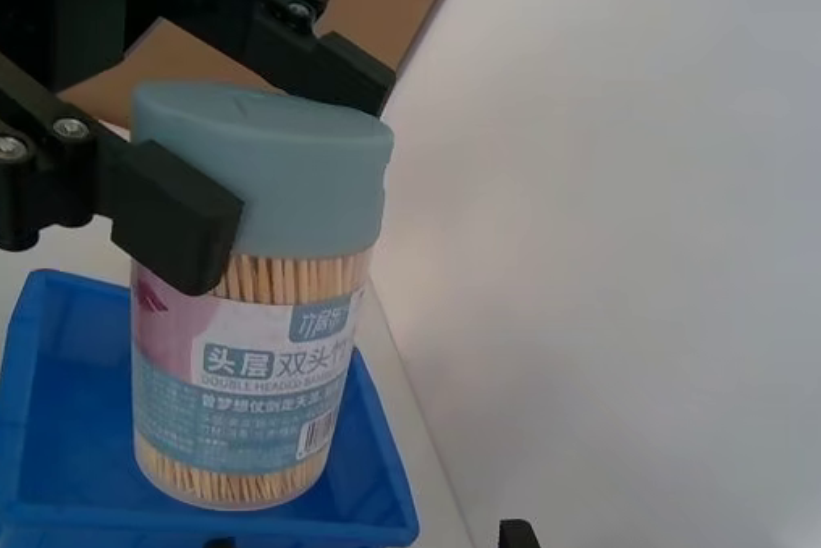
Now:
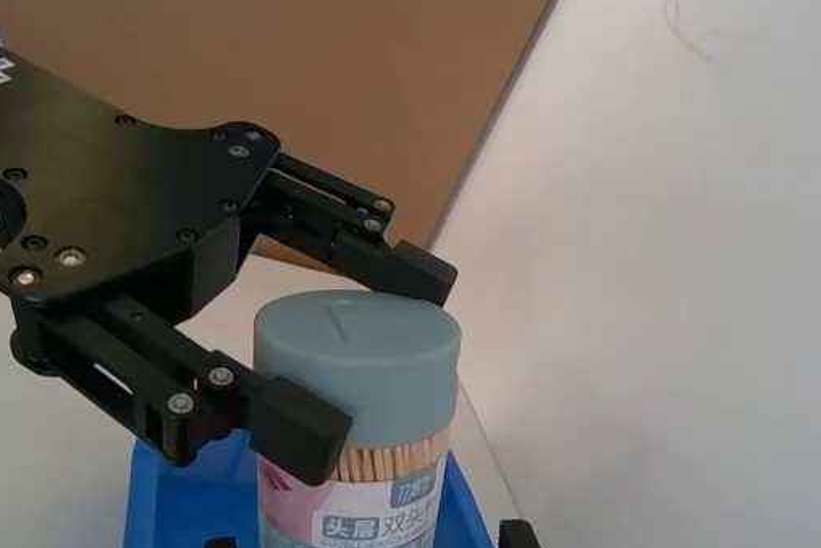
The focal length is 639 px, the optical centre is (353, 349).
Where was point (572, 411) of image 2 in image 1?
[484, 321]
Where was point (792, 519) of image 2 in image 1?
[681, 425]
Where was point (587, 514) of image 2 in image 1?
[489, 422]
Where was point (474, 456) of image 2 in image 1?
[383, 364]
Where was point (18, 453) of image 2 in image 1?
out of view
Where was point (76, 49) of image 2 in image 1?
out of view
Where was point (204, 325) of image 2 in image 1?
hidden
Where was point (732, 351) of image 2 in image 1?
[644, 263]
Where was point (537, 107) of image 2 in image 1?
[476, 7]
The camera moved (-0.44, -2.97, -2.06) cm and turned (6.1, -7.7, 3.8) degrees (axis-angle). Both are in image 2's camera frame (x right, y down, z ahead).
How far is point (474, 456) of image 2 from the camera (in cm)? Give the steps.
Match in image 1: (383, 364)
Lens distortion: small
Corrected for the turn = (383, 364) rotated by (-6.1, 7.7, -3.8) degrees = (474, 428)
Parallax in y = 428 - 456 = -28 px
Pixels from centre = 428 - 349 = 79 px
Depth = (focal length · move down - pixels from centre · move ahead) / parallax = (639 · (-2.97) - 79 · (-2.06)) / (-28) = (-1897.83 - (-162.74)) / (-28) = -1735.09 / (-28) = 62.0 cm
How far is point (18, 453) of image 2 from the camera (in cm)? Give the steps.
Match in image 1: out of view, so can't triangulate
Depth ≈ 43.9 cm
